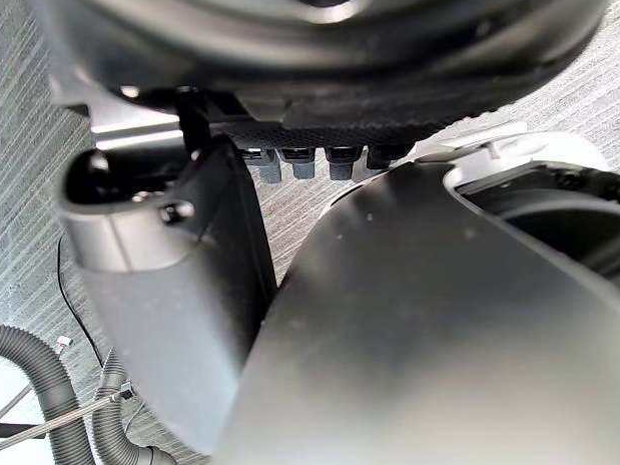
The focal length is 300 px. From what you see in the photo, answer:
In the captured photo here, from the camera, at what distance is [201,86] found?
51mm

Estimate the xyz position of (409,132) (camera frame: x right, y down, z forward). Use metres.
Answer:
(0.025, -0.025, 0.076)

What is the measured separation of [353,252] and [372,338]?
25mm

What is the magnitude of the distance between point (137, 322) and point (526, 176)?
115 millimetres

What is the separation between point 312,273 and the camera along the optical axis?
0.074 meters

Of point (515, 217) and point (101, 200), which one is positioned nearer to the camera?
point (101, 200)

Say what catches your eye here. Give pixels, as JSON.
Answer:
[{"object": "ribbed grey hose", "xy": [48, 396]}]

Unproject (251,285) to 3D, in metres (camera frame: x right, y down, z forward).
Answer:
(-0.013, 0.012, 0.066)

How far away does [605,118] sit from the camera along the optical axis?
527 mm

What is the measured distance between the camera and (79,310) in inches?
36.84

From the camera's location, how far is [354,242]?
7.7cm

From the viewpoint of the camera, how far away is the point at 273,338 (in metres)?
0.063

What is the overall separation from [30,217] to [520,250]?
1214 millimetres

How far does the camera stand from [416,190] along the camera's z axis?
0.086m

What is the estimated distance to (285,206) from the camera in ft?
2.365

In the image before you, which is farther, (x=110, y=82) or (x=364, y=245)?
(x=364, y=245)

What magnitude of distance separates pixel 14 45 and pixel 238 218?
3.800ft

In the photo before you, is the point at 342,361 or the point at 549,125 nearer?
the point at 342,361
